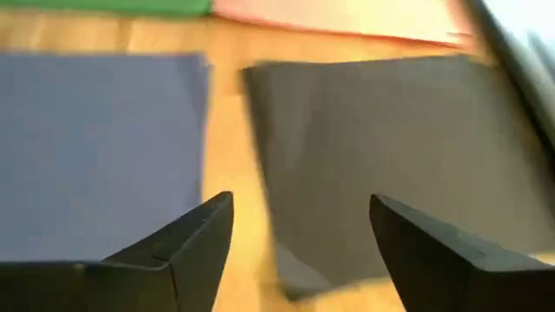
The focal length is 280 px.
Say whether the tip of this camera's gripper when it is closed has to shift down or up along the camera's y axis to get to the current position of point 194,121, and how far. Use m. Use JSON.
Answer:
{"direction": "up", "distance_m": 0.053}

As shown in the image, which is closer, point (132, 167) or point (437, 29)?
point (132, 167)

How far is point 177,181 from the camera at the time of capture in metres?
0.245

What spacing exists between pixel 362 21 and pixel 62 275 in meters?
0.418

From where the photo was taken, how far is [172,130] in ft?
0.874

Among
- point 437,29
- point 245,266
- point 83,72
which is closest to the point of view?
point 245,266

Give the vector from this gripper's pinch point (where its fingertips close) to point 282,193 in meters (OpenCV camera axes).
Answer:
(-0.006, 0.014, 0.145)

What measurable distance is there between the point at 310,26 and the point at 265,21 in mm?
58

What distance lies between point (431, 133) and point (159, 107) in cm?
28.8

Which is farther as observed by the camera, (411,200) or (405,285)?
(411,200)

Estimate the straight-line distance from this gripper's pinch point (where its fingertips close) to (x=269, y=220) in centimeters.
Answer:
13.9

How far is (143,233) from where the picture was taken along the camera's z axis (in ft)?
0.730

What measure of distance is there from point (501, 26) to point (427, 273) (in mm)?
465

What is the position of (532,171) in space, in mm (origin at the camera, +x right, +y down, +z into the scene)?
(277, 15, 304)

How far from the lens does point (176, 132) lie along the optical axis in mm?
267

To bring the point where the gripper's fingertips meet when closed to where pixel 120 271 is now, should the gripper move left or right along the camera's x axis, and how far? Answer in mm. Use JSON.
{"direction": "left", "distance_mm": 34}

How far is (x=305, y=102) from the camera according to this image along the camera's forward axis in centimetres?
30.3

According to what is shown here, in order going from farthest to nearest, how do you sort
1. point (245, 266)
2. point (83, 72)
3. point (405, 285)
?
point (83, 72) → point (245, 266) → point (405, 285)

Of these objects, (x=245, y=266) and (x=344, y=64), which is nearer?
(x=245, y=266)

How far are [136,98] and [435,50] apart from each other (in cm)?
37.1

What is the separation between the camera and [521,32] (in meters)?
0.387

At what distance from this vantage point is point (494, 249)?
0.064m

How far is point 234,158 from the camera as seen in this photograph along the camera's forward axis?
264mm

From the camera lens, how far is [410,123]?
12.21 inches

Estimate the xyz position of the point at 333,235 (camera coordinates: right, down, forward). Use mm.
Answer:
(48, 68, 244)

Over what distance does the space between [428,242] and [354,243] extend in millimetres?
182

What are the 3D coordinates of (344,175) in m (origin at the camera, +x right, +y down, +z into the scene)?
(0.064, 0.017, 0.271)
